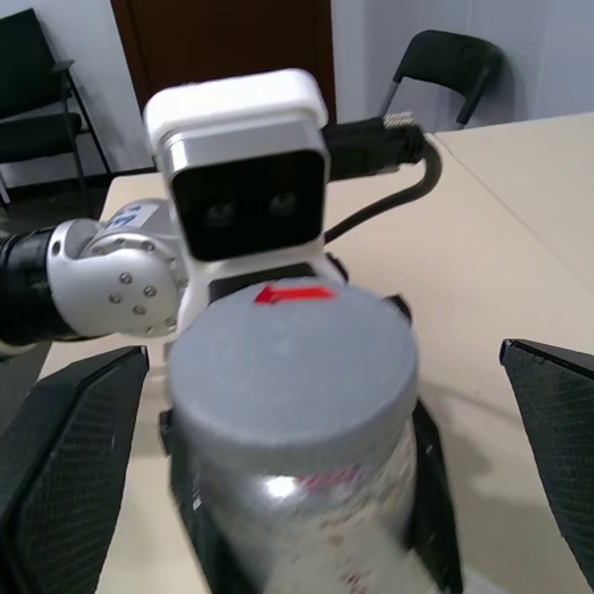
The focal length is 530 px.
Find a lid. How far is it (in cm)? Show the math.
Pixel: (293, 380)
Edge pixels: (172, 396), (415, 357)
Apparent size = sqrt((415 - 172)^2 + (396 - 357)^2) = 246 px
Actual size: about 4.2 cm
Distance from the camera = focal length * actual size / apparent size = 530 * 4.2 / 246 = 9.0 cm
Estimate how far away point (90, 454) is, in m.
0.074
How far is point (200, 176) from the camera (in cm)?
12.8
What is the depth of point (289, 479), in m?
0.081
